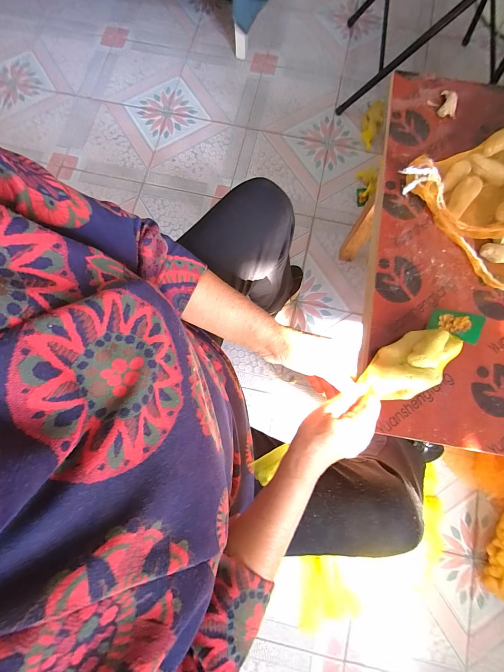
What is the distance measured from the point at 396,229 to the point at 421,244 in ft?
0.14

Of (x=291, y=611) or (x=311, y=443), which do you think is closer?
(x=311, y=443)

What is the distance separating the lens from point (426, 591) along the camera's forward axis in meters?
0.76

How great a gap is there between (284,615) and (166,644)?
0.87 m

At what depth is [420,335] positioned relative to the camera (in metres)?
0.37

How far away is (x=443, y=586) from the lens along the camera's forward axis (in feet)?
2.53

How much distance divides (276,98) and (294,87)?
9.0cm

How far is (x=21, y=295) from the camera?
0.489ft

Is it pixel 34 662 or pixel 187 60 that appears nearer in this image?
pixel 34 662

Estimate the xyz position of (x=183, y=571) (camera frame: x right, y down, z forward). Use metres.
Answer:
(-0.042, 0.144, 0.171)

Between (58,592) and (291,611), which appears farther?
(291,611)

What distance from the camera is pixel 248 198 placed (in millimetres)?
456

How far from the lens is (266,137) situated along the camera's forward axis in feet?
3.49

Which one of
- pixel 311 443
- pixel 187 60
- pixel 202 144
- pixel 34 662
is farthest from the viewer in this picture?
pixel 187 60

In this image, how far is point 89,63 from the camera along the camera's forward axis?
114.6cm

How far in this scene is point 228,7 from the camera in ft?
3.66

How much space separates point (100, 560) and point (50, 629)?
1.03 inches

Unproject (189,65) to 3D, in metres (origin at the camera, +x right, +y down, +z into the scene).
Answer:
(-0.254, -1.095, 1.130)

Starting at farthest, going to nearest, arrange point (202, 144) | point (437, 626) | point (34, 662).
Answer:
point (202, 144) → point (437, 626) → point (34, 662)

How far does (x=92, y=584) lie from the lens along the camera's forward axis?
0.439 feet

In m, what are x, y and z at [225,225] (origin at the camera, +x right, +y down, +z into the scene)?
(-0.044, -0.183, 0.463)

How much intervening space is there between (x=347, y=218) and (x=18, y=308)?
1.04 m

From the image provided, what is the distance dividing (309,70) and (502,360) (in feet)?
4.32
